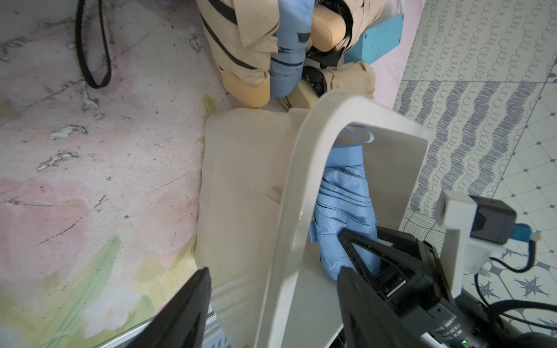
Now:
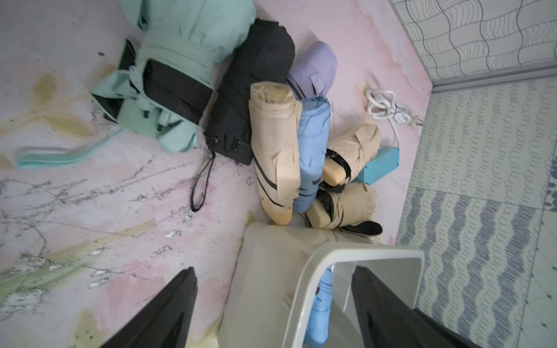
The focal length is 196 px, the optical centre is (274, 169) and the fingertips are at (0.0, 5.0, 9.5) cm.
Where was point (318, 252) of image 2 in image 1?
[323, 102]
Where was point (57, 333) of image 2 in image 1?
out of view
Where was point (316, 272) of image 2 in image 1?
[325, 134]
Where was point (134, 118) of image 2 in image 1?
out of view
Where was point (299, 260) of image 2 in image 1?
[289, 133]
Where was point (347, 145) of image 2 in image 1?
out of view
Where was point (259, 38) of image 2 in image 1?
out of view
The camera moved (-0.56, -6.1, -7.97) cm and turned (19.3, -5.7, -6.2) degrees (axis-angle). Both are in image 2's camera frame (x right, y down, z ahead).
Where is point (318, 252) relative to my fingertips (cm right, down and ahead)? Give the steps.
Same point in image 1: (323, 102)
Lens distortion: small, but non-square pixels can throw off triangulation
Estimated depth ≈ 16.2 cm
Right of the camera ≈ 3.6 cm
Down from the camera ≈ 6.5 cm
Offset = (right, down, depth) - fingertips = (3.6, 6.5, 16.2) - (0.0, 5.0, 9.5) = (3.6, 1.5, 6.7) cm
Between the fingers? no
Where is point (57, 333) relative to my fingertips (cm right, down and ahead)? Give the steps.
Same point in image 1: out of view, so can't triangulate
Estimated depth ≈ 17.8 cm
Right of the camera ≈ -19.8 cm
Down from the camera ≈ 14.1 cm
Offset = (right, down, depth) - fingertips = (-19.8, 14.1, 17.8) - (0.0, 5.0, 9.5) = (-19.8, 9.1, 8.3) cm
Between the fingers? no
